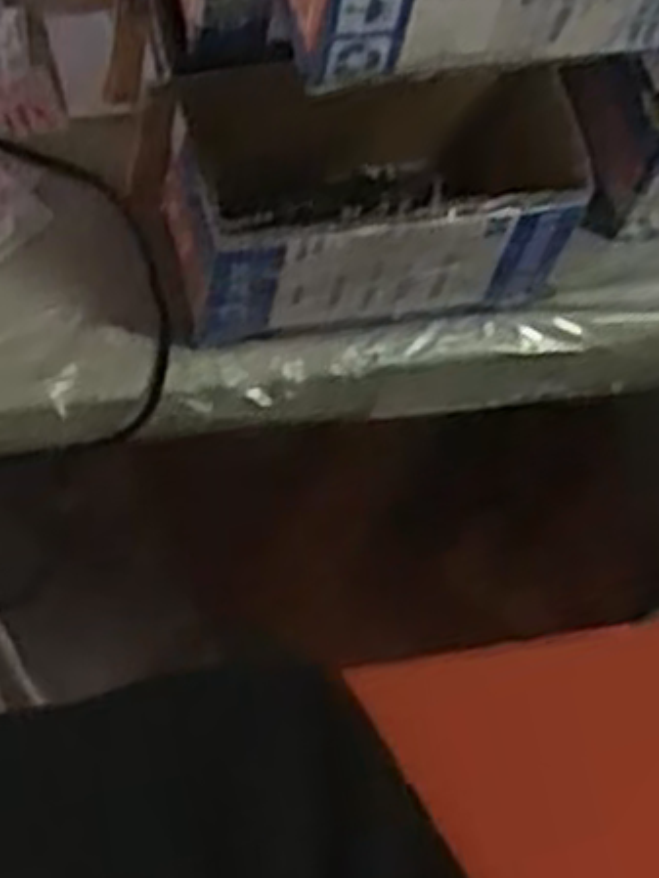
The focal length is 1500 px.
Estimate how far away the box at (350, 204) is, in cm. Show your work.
Endpoints: (161, 214), (588, 159)
True size ≈ 17.9 cm
Apparent size = sqrt((588 - 161)^2 + (214 - 159)^2) = 431 px
Distance from the camera = focal length * true size / apparent size = 1500 * 17.9 / 431 = 62.3 cm
